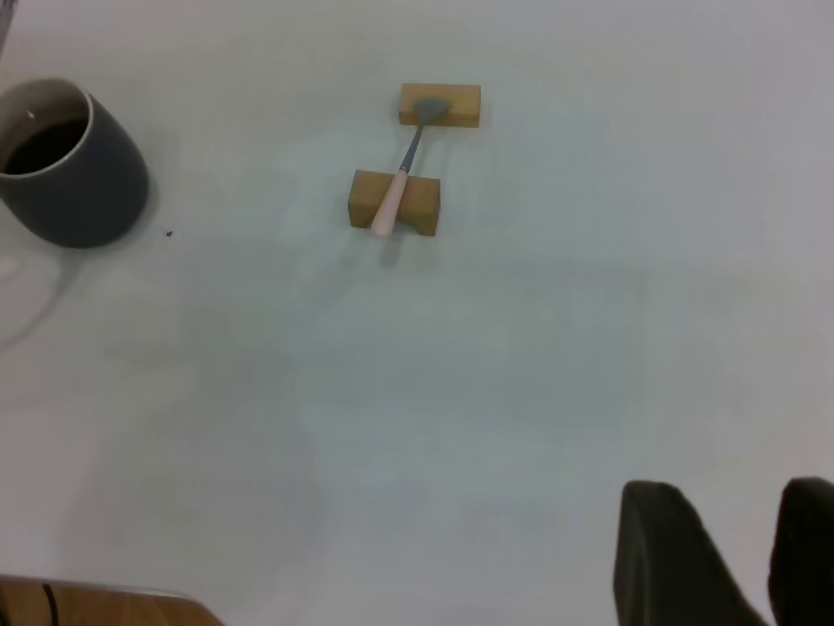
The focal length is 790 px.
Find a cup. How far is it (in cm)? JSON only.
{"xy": [73, 172], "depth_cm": 47.7}
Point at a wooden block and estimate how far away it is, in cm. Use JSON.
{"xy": [464, 97], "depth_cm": 58.6}
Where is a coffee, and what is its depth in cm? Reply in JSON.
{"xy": [44, 149], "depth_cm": 51.8}
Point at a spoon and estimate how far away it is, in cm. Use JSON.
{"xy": [430, 110], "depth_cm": 58.2}
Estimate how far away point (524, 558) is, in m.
0.444
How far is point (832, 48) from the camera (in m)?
0.624
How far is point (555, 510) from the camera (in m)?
0.456
